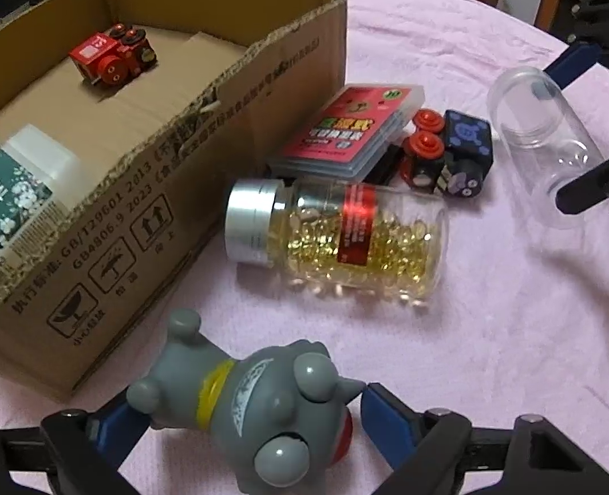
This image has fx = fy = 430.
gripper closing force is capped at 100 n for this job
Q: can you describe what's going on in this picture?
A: a gripper is reaching over a pale pink cloth with a bunch of small items on it, and a grey toy sits between its jaws. there's also a jar of golden capsules, a flat plastic case, a clear container and some little toy vehicles. an open cardboard box on the left has a couple of things inside.
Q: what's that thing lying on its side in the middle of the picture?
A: it's a clear jar of golden capsules with a silver lid.
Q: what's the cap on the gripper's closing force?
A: 100 n
Q: From where this photo was taken, how far away is point 271,0? Use a full sentence.
A: Relative to the camera, point 271,0 sits at a depth of 23.8 cm.
Q: I need to know: is point 233,480 nearer the camera than point 428,0 is?
A: yes
Q: Could you check which is nearer to the camera, the box at pixel 170,213 or the grey toy at pixel 256,413? Use a full sentence.
A: Of the box at pixel 170,213 and the grey toy at pixel 256,413, the one in front from the camera's view is the grey toy.
Q: Compute the depth of point 61,168 in camera coordinates. Use a full sentence.
A: The range from the camera to point 61,168 is 16.6 cm.
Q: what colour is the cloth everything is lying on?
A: pale pink
